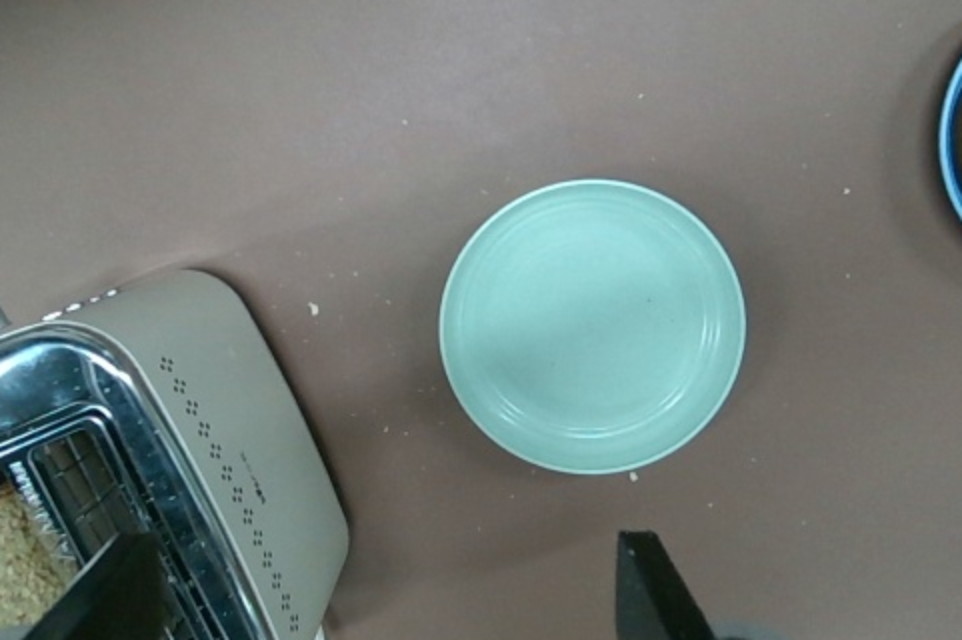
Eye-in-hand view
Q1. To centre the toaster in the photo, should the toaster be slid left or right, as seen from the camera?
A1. right

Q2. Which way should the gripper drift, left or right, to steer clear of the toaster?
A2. right

